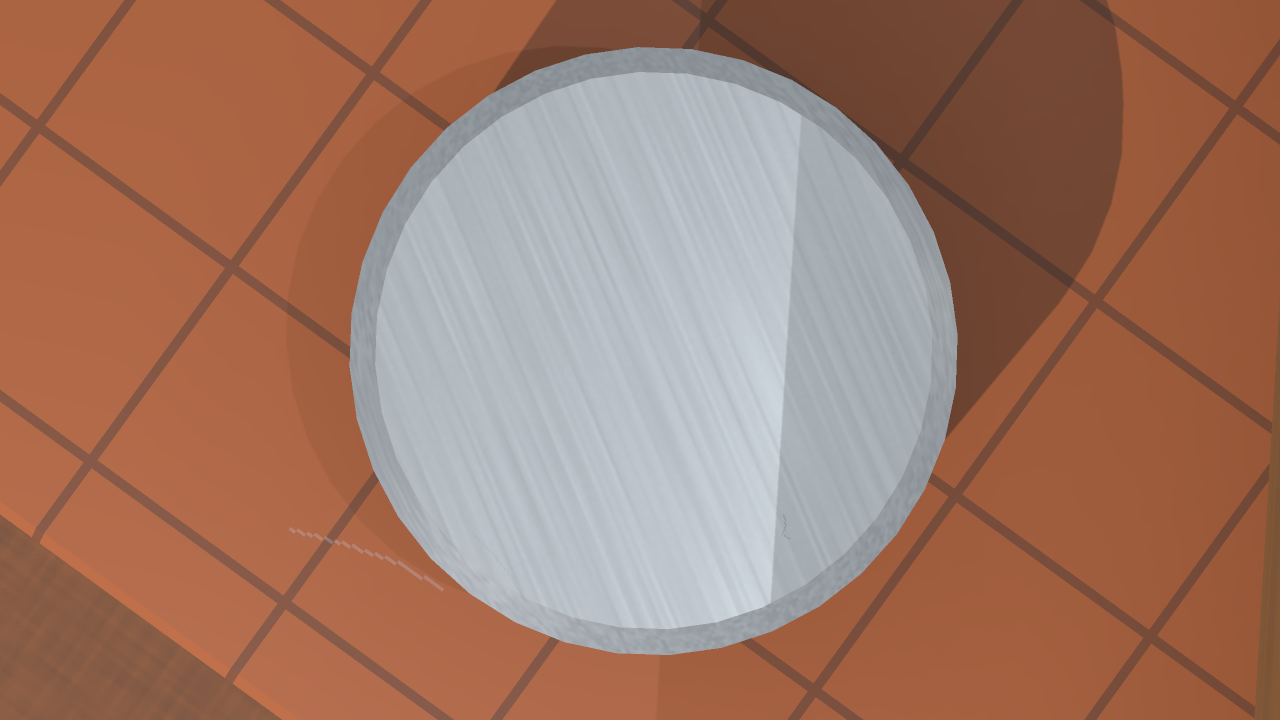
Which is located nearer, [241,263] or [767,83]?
[767,83]

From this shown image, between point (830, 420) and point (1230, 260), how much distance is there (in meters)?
0.077

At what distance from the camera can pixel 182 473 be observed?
37.0 cm

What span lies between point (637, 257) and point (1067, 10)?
84 mm

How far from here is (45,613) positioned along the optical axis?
48.95 inches

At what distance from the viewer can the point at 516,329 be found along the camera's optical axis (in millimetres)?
336

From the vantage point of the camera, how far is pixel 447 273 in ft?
1.101

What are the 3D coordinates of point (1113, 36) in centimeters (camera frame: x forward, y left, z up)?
(37.1, -7.2, 4.9)

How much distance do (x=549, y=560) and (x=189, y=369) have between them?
7.1cm

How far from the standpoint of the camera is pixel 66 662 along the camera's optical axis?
1.243 m

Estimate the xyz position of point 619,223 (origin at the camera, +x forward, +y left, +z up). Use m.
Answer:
(0.336, 0.003, 0.019)

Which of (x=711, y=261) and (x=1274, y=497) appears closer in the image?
(x=711, y=261)

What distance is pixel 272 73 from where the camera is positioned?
371mm

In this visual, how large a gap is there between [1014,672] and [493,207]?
109mm

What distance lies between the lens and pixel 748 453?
33.5 cm

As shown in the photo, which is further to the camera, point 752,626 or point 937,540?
point 937,540

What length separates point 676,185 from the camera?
336 millimetres

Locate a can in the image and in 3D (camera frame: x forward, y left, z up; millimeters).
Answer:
(653, 351), at (336, -2, 1)
